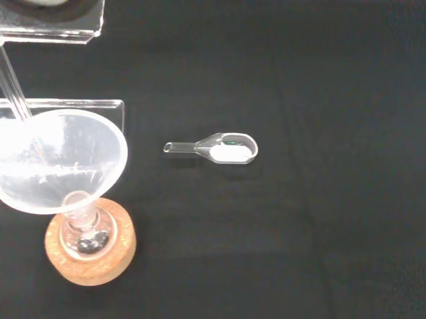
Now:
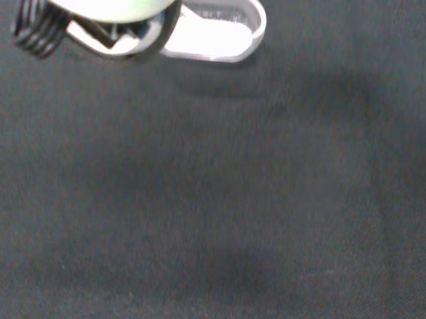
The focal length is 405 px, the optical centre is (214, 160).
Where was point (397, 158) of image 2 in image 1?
[318, 196]
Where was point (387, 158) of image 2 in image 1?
[315, 196]
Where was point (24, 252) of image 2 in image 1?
[184, 248]
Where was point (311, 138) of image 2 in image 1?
[285, 190]
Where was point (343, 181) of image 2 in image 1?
[300, 207]
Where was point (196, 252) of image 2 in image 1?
[250, 240]
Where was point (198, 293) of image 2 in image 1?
[255, 254]
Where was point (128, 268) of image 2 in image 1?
[226, 248]
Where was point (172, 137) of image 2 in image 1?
[230, 195]
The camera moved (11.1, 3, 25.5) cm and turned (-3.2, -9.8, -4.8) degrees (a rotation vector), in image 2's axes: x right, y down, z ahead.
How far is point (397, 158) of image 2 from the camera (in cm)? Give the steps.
In image 1: (318, 196)
Lens distortion: small
With the camera's turn undone = (318, 196) rotated by (3.2, 9.8, 4.8) degrees = (393, 187)
Disparity in y = 187 − 158 = 29 px
Pixels from centre = 187 − 160 = 27 px
Depth = (focal length × move down − pixels from centre × move ahead) ÷ disparity = (405 × 3 − 27 × 25.5) ÷ 29 = (1215 − 688.5) ÷ 29 = 526.5 ÷ 29 = 18.2 cm
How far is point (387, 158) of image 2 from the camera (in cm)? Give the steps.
In image 1: (315, 196)
Lens distortion: small
With the camera's turn undone = (315, 196) rotated by (3.2, 9.8, 4.8) degrees = (389, 187)
Disparity in y = 187 − 158 = 29 px
Pixels from centre = 187 − 160 = 27 px
Depth = (focal length × move down − pixels from centre × move ahead) ÷ disparity = (405 × 3 − 27 × 25.5) ÷ 29 = (1215 − 688.5) ÷ 29 = 526.5 ÷ 29 = 18.2 cm
